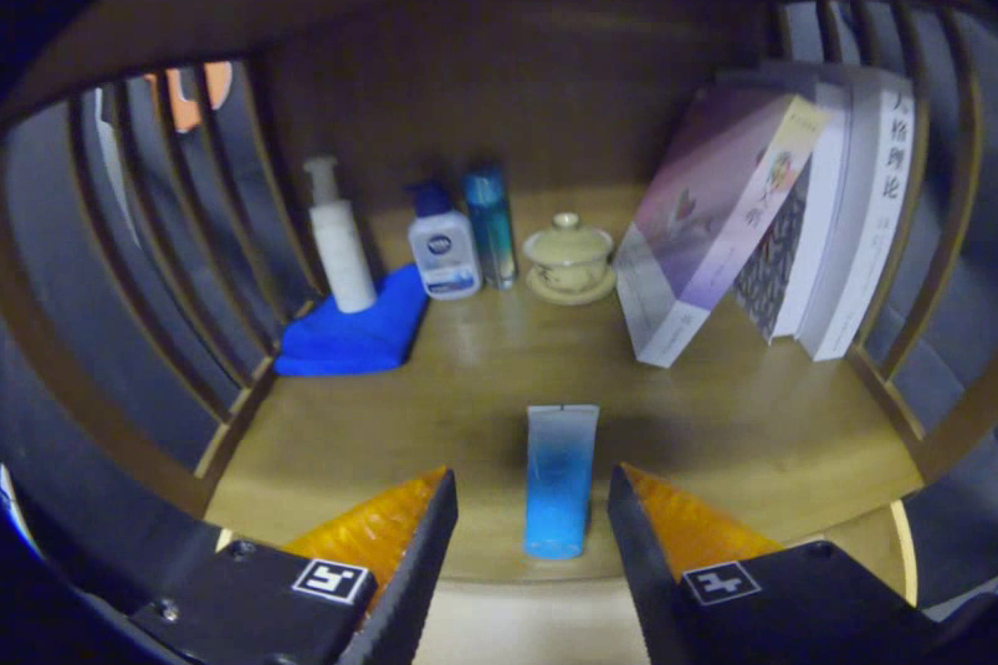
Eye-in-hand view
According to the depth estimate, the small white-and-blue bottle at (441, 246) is 36 centimeters from the camera.
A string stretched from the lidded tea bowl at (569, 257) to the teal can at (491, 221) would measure 9 centimeters.
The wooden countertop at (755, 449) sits 22 centimeters from the camera.
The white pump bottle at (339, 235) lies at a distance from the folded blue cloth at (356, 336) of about 12 centimeters.
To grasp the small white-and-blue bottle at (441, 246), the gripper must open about 6 centimeters.
